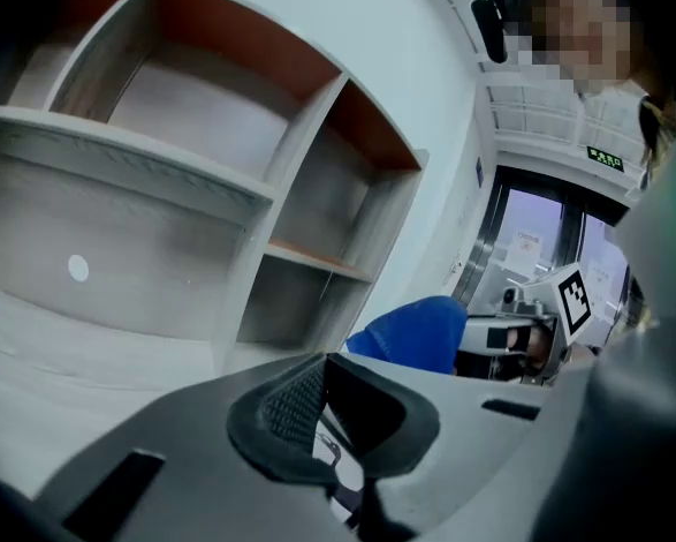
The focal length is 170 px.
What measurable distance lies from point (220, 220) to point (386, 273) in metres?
0.580

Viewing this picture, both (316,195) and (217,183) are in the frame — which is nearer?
(217,183)

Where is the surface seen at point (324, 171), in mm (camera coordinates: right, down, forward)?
(-28, -215, 343)

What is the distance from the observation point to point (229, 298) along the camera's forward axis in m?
0.245

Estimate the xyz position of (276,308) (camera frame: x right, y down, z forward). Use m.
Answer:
(-0.150, 0.093, 0.408)

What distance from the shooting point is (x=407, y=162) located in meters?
0.334

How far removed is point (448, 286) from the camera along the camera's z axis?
148.1cm

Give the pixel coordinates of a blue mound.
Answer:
(414,332)

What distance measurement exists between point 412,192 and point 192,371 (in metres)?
0.570

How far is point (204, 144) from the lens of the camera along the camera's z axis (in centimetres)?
19.9

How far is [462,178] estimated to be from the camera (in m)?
0.907

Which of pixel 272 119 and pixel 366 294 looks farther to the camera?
pixel 366 294

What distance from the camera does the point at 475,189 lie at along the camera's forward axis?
1167 millimetres

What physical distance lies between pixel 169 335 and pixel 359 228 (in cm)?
50.5

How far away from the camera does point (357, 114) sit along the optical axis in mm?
247

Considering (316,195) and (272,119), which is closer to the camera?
(272,119)

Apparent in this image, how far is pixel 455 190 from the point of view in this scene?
884 mm

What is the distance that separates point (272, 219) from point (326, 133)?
0.261 metres
